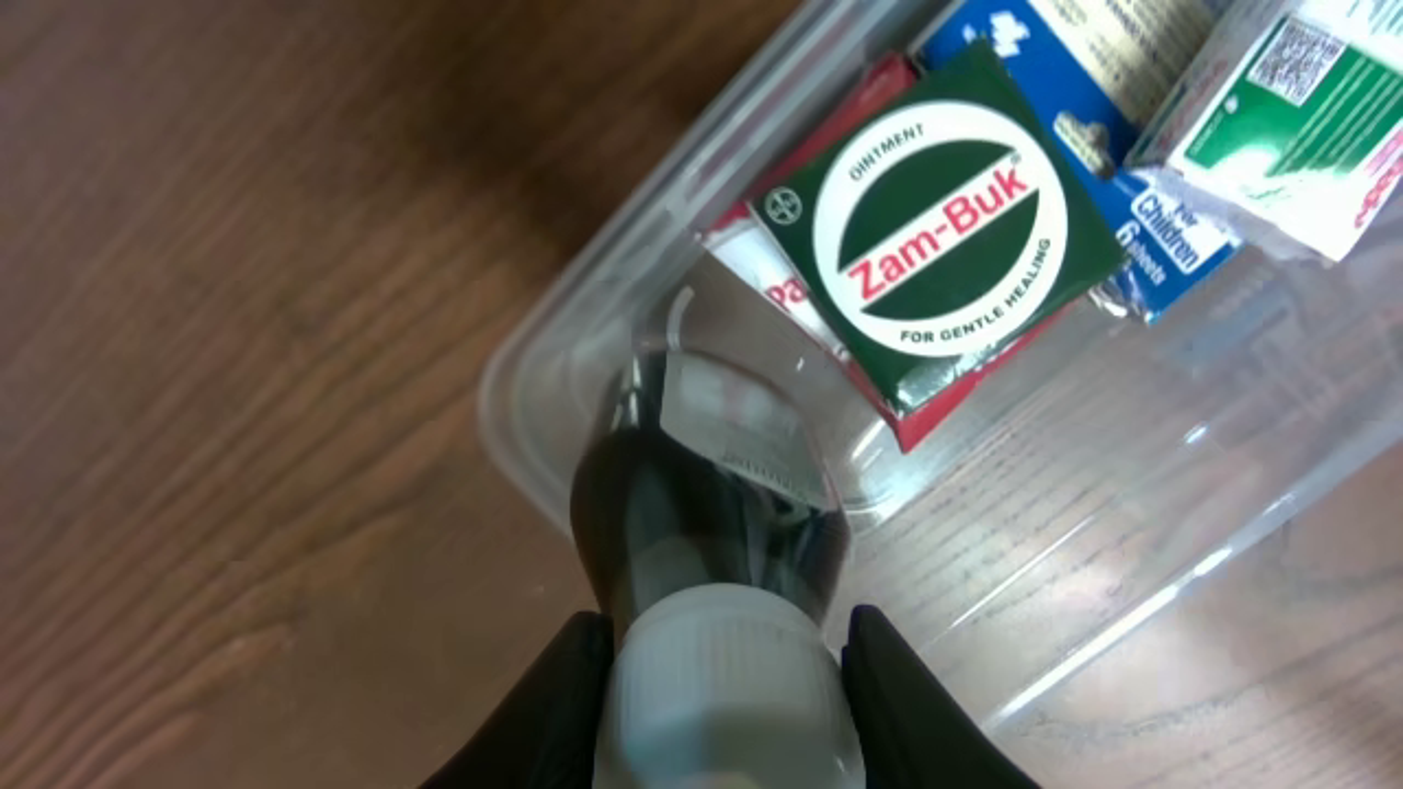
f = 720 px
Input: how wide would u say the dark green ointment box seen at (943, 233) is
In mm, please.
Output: 62 mm
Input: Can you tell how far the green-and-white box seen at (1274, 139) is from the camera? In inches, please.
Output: 6.3 in
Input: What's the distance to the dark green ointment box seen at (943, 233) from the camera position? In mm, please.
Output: 158 mm
